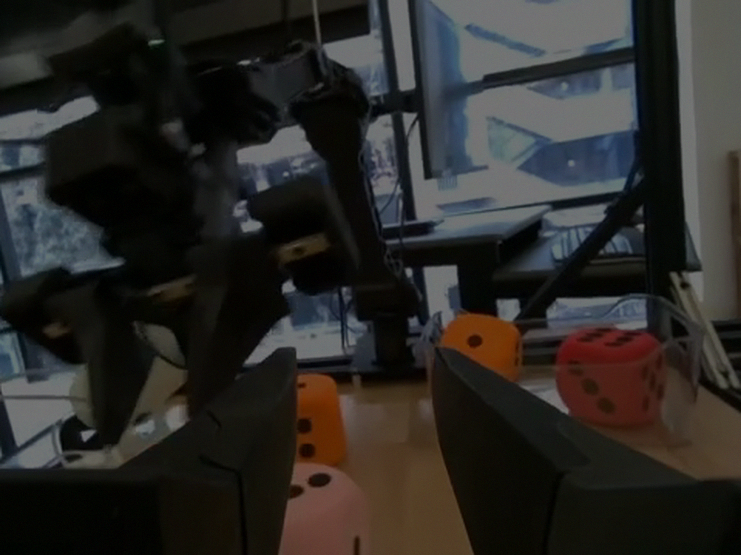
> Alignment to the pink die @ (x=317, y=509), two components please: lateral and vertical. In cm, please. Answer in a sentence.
Along its own axes, the gripper should go toward the pink die @ (x=317, y=509) by 0.8cm to the left and 18.6cm down.
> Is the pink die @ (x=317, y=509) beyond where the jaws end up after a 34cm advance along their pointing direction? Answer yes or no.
no
